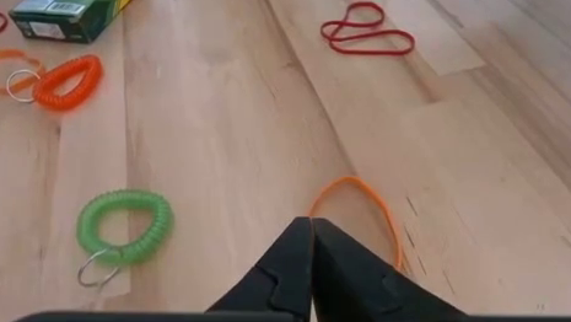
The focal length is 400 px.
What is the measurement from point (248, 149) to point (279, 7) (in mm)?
176

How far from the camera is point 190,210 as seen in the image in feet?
0.761

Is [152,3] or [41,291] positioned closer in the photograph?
[41,291]

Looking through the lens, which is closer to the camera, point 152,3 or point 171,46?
point 171,46

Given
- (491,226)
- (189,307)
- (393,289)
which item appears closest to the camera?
(393,289)

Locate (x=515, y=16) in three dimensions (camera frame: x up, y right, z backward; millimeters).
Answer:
(126, 200, -348)

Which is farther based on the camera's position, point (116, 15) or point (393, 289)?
point (116, 15)

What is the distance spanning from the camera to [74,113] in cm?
29.0

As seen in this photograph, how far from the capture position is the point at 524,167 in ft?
0.796

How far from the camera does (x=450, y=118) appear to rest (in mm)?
272

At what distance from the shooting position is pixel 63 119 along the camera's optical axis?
11.29 inches

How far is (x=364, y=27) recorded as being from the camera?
34.5 cm

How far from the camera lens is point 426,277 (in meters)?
0.201

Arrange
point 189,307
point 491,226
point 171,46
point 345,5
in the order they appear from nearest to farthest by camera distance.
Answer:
point 189,307 → point 491,226 → point 171,46 → point 345,5

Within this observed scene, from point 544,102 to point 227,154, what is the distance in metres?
0.222

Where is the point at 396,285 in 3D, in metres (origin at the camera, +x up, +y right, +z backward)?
(-0.021, 0.019, -0.067)

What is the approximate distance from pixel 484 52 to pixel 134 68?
28.1 cm

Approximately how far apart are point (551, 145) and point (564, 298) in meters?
0.104

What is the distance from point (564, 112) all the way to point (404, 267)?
0.553 feet

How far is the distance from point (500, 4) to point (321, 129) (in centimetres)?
22.7

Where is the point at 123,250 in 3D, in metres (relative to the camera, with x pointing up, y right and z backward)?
(-0.048, -0.088, -0.213)

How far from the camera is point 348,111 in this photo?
0.920 feet

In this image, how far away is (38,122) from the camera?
0.286 metres
